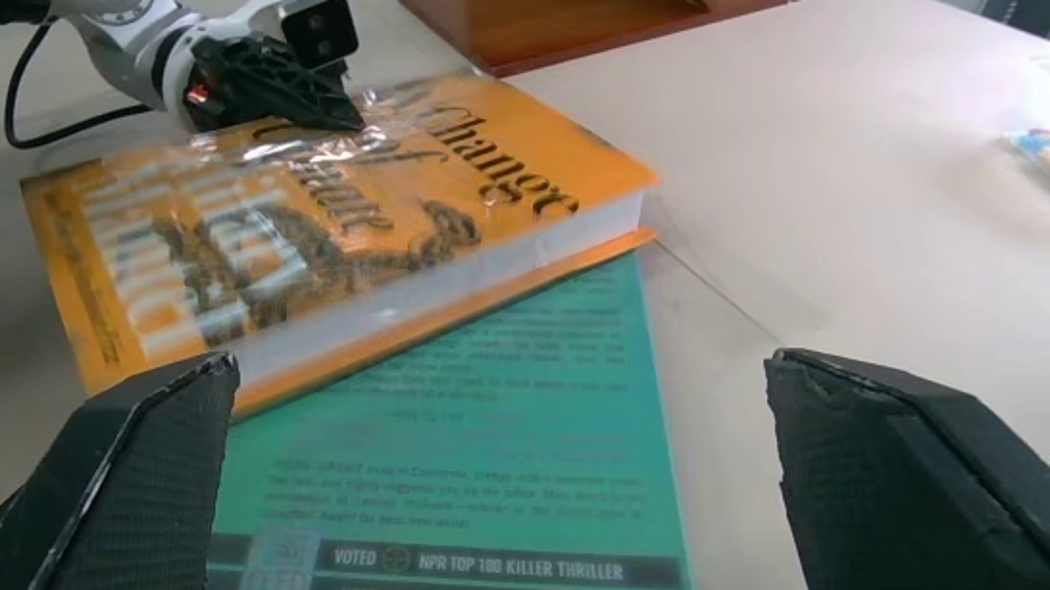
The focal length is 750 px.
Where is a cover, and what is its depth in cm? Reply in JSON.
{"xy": [195, 246], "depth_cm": 27.8}
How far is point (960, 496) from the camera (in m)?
0.063
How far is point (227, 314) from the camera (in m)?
0.250
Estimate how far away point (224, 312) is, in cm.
25.1
